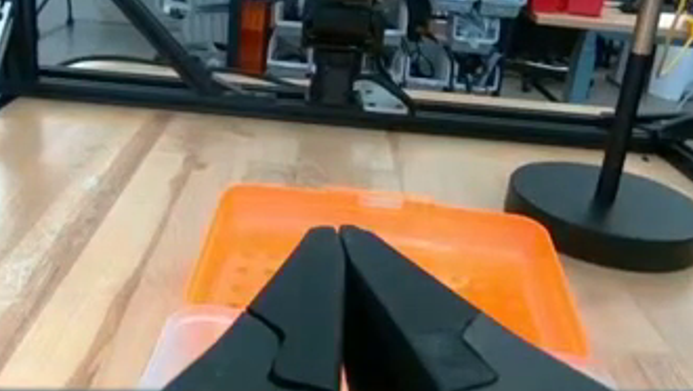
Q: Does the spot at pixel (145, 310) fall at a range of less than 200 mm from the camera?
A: No.
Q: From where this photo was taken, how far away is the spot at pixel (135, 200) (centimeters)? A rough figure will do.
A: The spot at pixel (135, 200) appears at a camera distance of 54 cm.
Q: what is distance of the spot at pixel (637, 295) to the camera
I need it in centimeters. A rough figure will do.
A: The spot at pixel (637, 295) lies at roughly 50 cm from the camera.
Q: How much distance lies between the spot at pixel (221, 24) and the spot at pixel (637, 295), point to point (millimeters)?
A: In the real scene, the spot at pixel (221, 24) and the spot at pixel (637, 295) are separated by 2432 mm, point to point.
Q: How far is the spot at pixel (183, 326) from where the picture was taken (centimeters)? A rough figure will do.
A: The camera is separated from the spot at pixel (183, 326) by 35 cm.
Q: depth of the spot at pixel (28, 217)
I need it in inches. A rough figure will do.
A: From where the picture was taken, the spot at pixel (28, 217) is about 19 in away.
